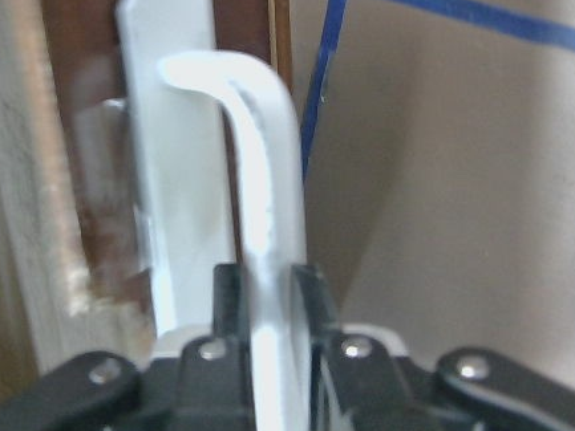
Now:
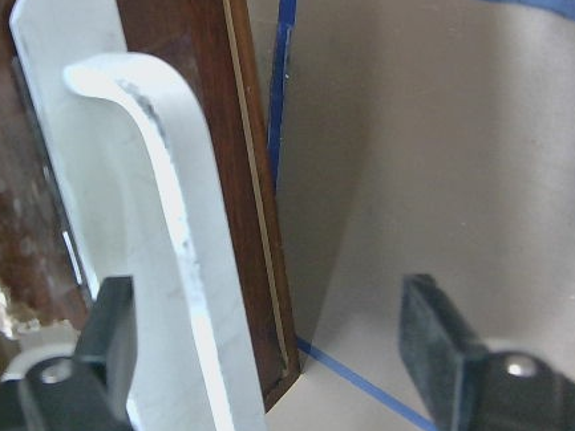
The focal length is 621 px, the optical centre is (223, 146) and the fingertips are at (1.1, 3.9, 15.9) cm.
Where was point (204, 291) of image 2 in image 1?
[277, 283]
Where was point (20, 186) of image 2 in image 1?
[111, 167]
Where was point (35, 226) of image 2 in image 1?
[118, 206]
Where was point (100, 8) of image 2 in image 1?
[198, 7]
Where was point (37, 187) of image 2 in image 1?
[126, 170]
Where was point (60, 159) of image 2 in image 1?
[151, 145]
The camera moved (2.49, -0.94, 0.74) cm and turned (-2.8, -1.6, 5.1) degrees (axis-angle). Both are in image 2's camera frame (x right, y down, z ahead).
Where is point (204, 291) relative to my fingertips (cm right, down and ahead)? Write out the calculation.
In image 1: (277, 283)
Lens distortion: small
Corrected for the turn = (277, 283) rotated by (2.8, 1.6, -5.1) degrees = (304, 246)
Parallax in x = 304 - 204 = 100 px
Pixels from centre = 304 - 223 = 81 px
Depth = (focal length · move right - pixels from centre · move ahead) / parallax = (621 · 2.49 - 81 · 0.74) / 100 = (1546.29 - 59.94) / 100 = 1486.35 / 100 = 14.9 cm
Right of the camera = (x - centre x) · depth / focal length = (204 - 223) · 14.9 / 621 = -0.5 cm
Down from the camera = (y - centre y) · depth / focal length = (291 - 146) · 14.9 / 621 = 3.5 cm
Offset = (right, down, depth) - fingertips = (-0.5, 3.5, 14.9) - (1.1, 3.9, 15.9) = (-1.6, -0.4, -1.0) cm
Between the fingers? yes
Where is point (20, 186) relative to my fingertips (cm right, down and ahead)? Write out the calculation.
In image 1: (111, 167)
Lens distortion: small
Corrected for the turn = (111, 167) rotated by (2.8, 1.6, -5.1) degrees = (130, 146)
Parallax in x = 130 - 20 = 110 px
Pixels from centre = 130 - 223 = -93 px
Depth = (focal length · move right - pixels from centre · move ahead) / parallax = (621 · 2.49 - (-93) · 0.74) / 110 = (1546.29 - (-68.82)) / 110 = 1615.11 / 110 = 14.7 cm
Right of the camera = (x - centre x) · depth / focal length = (20 - 223) · 14.7 / 621 = -4.8 cm
Down from the camera = (y - centre y) · depth / focal length = (186 - 146) · 14.7 / 621 = 0.9 cm
Offset = (right, down, depth) - fingertips = (-4.8, 0.9, 14.7) - (1.1, 3.9, 15.9) = (-5.9, -3.0, -1.2) cm
Between the fingers? no
